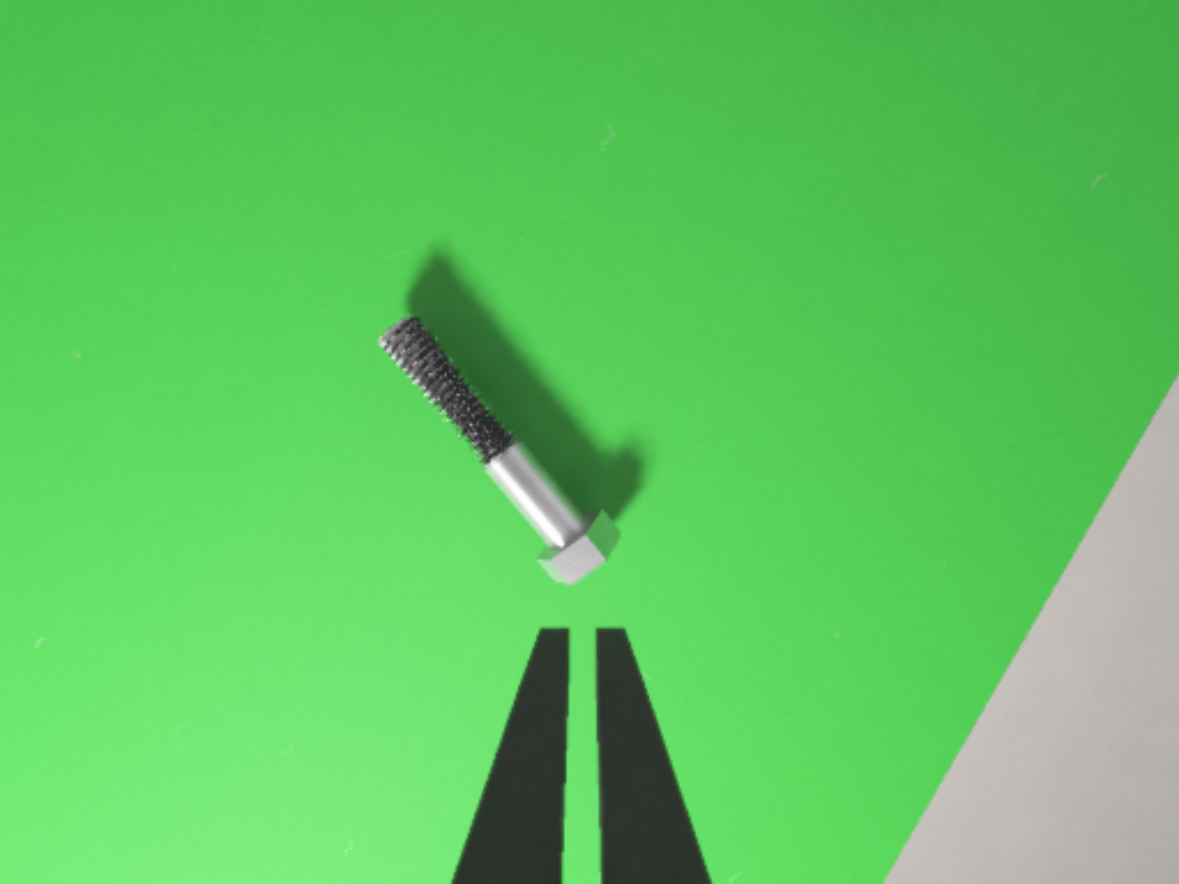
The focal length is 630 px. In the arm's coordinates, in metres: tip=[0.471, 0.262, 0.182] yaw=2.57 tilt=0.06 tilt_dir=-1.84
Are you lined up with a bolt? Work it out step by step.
Bolt: at (505, 459)
Going straight down, the gripper lands at: (588, 469)
Offset right in the image ≈ -0.026 m
Offset up in the image ≈ 0.008 m
Image right, in the arm's axes = (cos(yaw), sin(yaw)) = (cos(2.57), sin(2.57)) = (-0.841, 0.541)
Image up, in the arm's axes = (-sin(yaw), cos(yaw)) = (-0.541, -0.841)
Move = offset right × image right + offset up × image up = -0.026 × (-0.841, 0.541) + 0.008 × (-0.541, -0.841) = (0.018, -0.021) m
Target = tip + move = (0.471, 0.262) + (0.018, -0.021) = (0.489, 0.241) m
Distance to move = √(0.018² + (-0.021)²) = 0.028 m
Lined up (within 0.02 m)? 0.028 ≥ 0.02, so no
